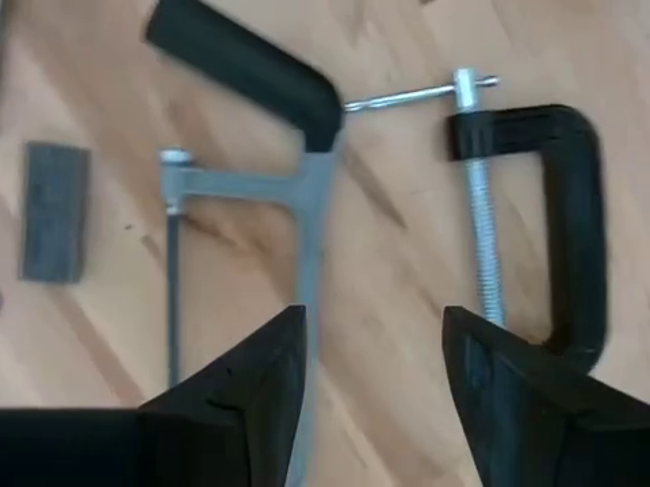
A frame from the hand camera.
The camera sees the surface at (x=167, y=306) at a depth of 9.0 inches.
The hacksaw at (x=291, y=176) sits 8.4 inches from the camera.
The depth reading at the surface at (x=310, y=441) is 9.6 inches.
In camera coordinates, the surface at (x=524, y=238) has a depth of 9.3 inches.
